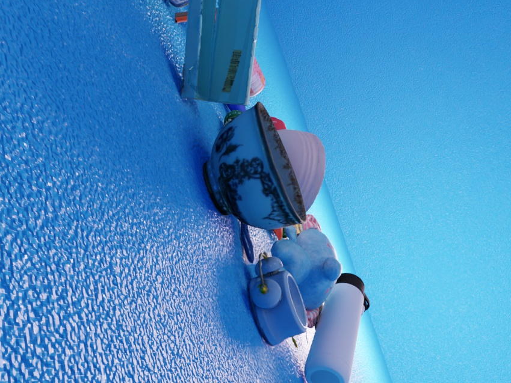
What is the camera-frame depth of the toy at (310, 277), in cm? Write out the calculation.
Edge pixels: (273, 242), (315, 324)
Physical size across the line of sight ~ 14.1 cm
Size in the image = sqrt((315 - 273)**2 + (324 - 242)**2) = 92 px
Focal length ~ 550 px
Depth = focal length * physical size / size in the image = 550 * 14.1 / 92 = 84.3 cm
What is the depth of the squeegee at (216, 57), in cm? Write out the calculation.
Edge pixels: (225, 0), (214, 102)
Physical size across the line of sight ~ 18.3 cm
Size in the image = sqrt((225 - 214)**2 + (102 - 0)**2) = 103 px
Depth = focal length * physical size / size in the image = 550 * 18.3 / 103 = 97.7 cm
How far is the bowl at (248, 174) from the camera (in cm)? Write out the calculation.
Edge pixels: (243, 112), (288, 226)
Physical size across the line of sight ~ 15.2 cm
Size in the image = sqrt((288 - 243)**2 + (226 - 112)**2) = 123 px
Depth = focal length * physical size / size in the image = 550 * 15.2 / 123 = 68.0 cm
